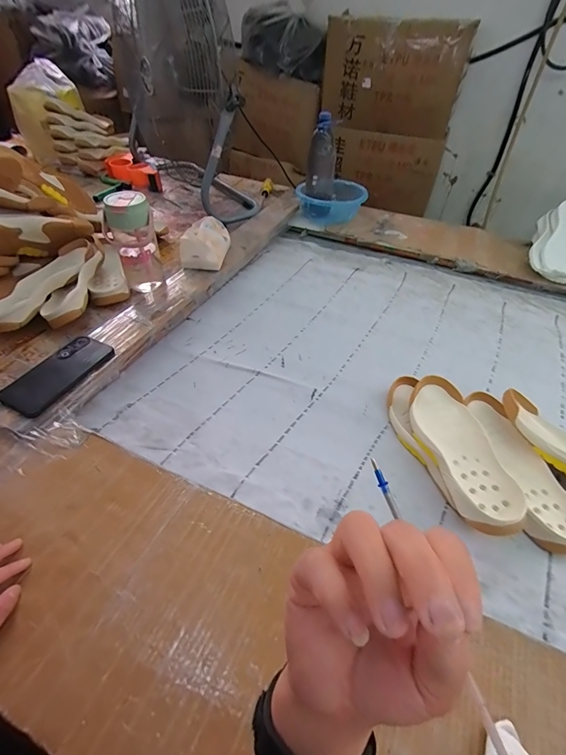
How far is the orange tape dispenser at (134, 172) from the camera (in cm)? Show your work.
Edge pixels: (104, 160), (163, 190)
Actual span: about 22.6 cm
Apparent span = sqrt((163 - 104)^2 + (190 - 160)^2) = 66 px
Focal length: about 350 px
Distance from the camera = focal length * actual span / apparent span = 350 * 22.6 / 66 = 119.8 cm
